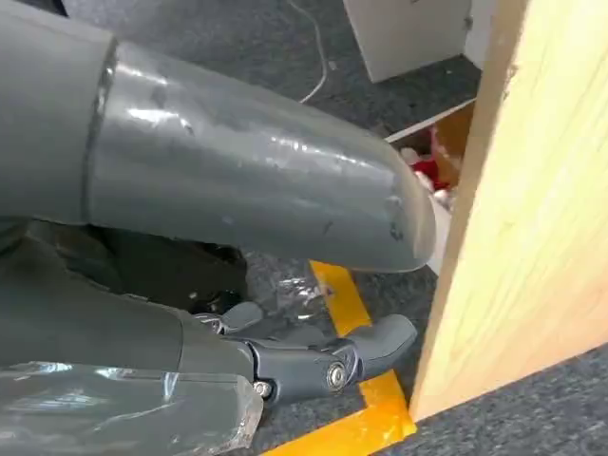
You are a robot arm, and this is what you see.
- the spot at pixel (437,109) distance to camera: 102 cm.
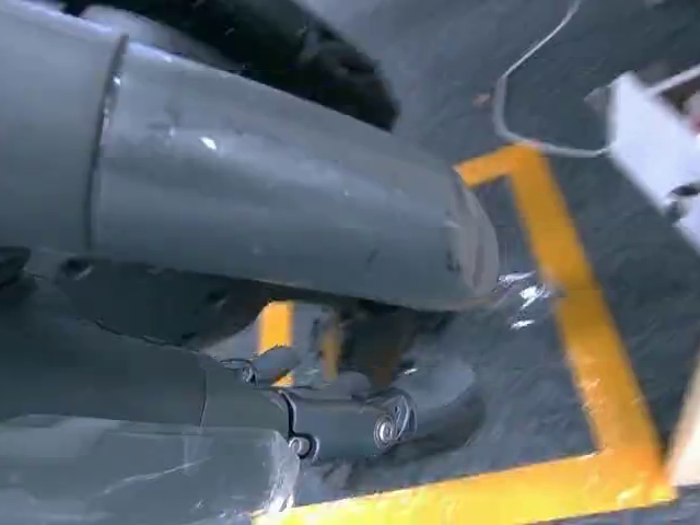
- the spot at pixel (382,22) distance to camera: 126 cm.
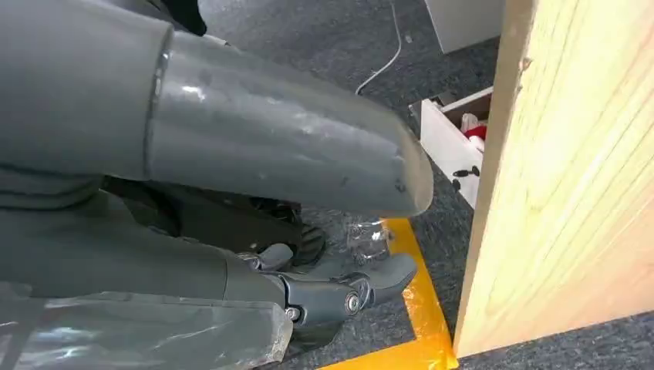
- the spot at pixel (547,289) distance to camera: 33 cm.
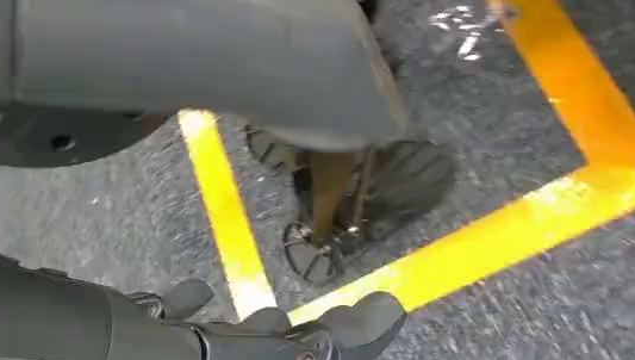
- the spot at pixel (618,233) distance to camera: 54 cm.
